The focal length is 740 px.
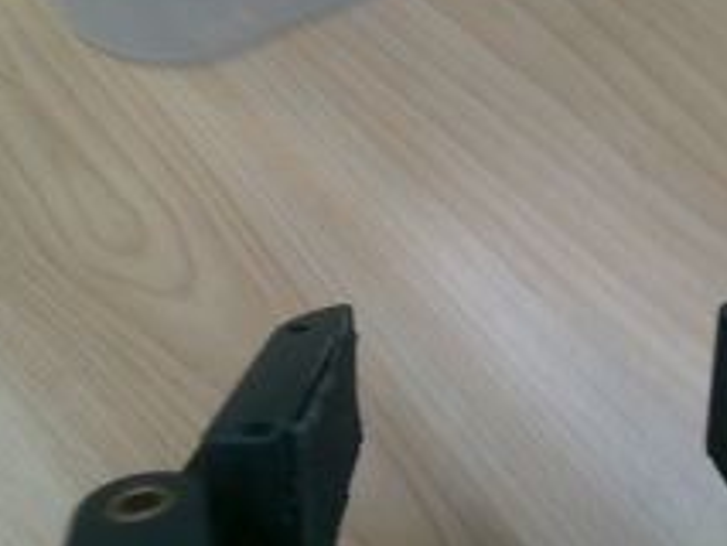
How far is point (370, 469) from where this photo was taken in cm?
13.8

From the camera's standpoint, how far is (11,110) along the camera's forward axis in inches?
6.85

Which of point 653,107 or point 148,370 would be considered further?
point 653,107

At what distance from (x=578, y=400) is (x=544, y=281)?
0.091 feet

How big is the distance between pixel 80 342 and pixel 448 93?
9.9 centimetres

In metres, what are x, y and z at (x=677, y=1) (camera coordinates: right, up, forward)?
(0.089, 0.077, 0.202)

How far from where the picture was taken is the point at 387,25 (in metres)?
0.19

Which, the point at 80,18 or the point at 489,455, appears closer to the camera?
the point at 489,455

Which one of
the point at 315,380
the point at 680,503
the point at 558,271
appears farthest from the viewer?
the point at 558,271

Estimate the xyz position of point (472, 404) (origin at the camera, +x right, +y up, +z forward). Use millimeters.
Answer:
(22, -26, 144)

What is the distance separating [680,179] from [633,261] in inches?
1.13

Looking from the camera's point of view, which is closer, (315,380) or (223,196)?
(315,380)

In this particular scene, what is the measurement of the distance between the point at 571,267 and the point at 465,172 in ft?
0.11

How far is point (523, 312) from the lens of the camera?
0.15m

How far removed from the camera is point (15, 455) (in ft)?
0.46

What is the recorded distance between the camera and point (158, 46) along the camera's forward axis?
0.604 feet

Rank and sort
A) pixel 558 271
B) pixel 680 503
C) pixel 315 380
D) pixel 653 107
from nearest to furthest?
pixel 315 380 → pixel 680 503 → pixel 558 271 → pixel 653 107

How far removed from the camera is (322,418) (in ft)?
0.26

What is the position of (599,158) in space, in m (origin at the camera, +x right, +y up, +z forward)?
(0.057, 0.028, 0.174)

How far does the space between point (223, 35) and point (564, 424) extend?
0.12m

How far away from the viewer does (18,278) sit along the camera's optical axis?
0.508 ft

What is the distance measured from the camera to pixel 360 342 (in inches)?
5.88

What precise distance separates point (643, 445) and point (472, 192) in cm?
6.7
